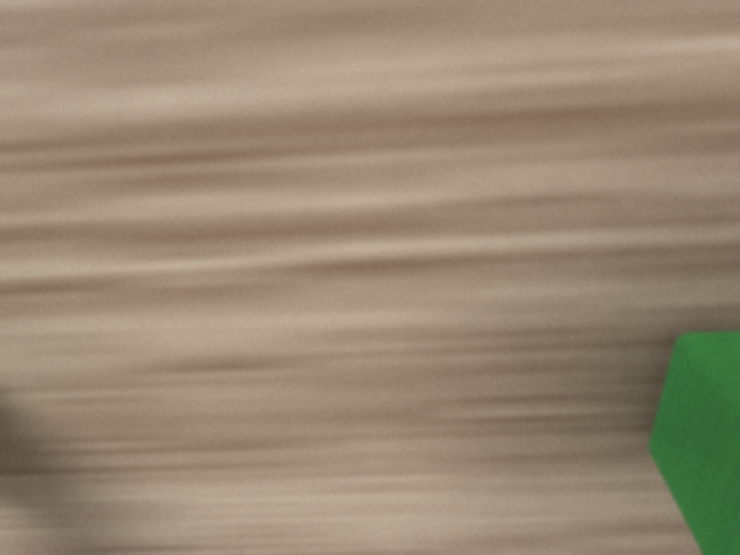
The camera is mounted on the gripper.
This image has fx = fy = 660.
Estimate how far point 20,480 lies from point 435,42 in the physical scene.
(A) 8.9cm
(B) 2.5cm
(C) 4.7cm
(D) 1.3cm

(A) 8.9cm

How far into the scene is point 502,522, counting from the camera?
(A) 10.3cm
(B) 15.1cm

(A) 10.3cm

How far apart are point 375,396 and point 654,77 in real space, point to point?
(A) 1.0cm
(B) 5.2cm
(C) 3.1cm
(D) 1.8cm

(B) 5.2cm

Judging from the image, how far is point 493,172 from point 88,395?
(A) 3.5cm
(B) 1.9cm
(C) 6.3cm

(C) 6.3cm

Tell me the distance from the viewpoint to point 20,480.
(A) 10.1cm
(B) 7.1cm

(A) 10.1cm

What's the distance to point 88,395 from the camera position?
(A) 12.9cm
(B) 9.2cm

(B) 9.2cm

What's the camera depth reading for point 435,42?
(A) 2.2cm
(B) 3.2cm
(C) 4.6cm
(D) 6.6cm

(D) 6.6cm

What is the distance between the camera and point 375,396?
(A) 12.8cm
(B) 9.1cm

(B) 9.1cm

